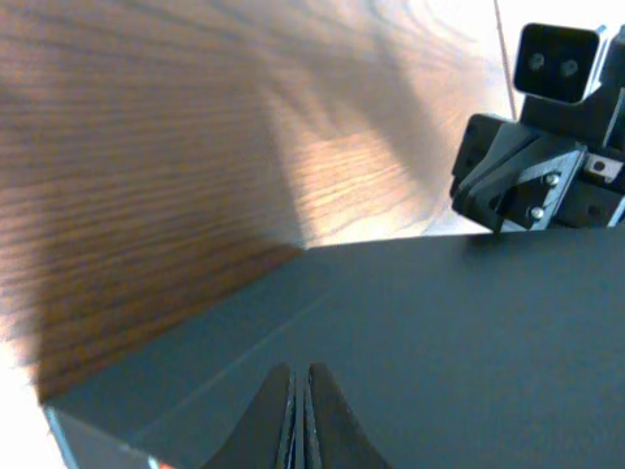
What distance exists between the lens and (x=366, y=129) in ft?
1.38

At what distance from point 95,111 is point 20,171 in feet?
0.16

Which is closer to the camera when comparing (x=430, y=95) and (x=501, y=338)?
(x=501, y=338)

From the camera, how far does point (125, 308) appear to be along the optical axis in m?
0.21

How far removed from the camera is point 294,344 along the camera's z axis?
0.18 meters

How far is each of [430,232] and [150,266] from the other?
0.37 meters

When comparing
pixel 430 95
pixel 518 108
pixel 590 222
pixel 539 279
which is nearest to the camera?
pixel 539 279

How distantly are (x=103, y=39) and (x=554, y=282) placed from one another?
242 mm

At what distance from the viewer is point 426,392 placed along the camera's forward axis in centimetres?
12.2

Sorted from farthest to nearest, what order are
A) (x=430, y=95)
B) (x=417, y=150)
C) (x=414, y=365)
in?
1. (x=430, y=95)
2. (x=417, y=150)
3. (x=414, y=365)

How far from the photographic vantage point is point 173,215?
0.791 ft

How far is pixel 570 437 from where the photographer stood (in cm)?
9.5

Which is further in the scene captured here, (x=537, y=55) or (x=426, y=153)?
(x=426, y=153)

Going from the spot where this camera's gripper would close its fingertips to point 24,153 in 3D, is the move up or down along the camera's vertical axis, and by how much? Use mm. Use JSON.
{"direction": "up", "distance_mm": 70}

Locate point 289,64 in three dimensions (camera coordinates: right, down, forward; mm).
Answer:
(-18, -135, 335)

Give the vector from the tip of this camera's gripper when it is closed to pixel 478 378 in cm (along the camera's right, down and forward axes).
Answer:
(5.2, 0.8, 2.8)

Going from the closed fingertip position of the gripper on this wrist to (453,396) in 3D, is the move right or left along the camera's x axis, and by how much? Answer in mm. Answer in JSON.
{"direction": "right", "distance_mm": 43}

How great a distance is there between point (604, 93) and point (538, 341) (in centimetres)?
18.5

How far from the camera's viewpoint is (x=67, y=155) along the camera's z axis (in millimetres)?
197

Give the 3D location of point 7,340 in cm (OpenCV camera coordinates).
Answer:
(-12.9, 4.5, 17.3)

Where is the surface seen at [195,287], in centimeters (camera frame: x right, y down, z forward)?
(-6.9, 3.1, 24.9)

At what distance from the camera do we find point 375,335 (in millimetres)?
165

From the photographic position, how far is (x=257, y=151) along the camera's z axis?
0.978 feet

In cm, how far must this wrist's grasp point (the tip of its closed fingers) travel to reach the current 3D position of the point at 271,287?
17.1

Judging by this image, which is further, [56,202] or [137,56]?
[137,56]

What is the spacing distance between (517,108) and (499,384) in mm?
952

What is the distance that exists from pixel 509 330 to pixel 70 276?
0.19 metres
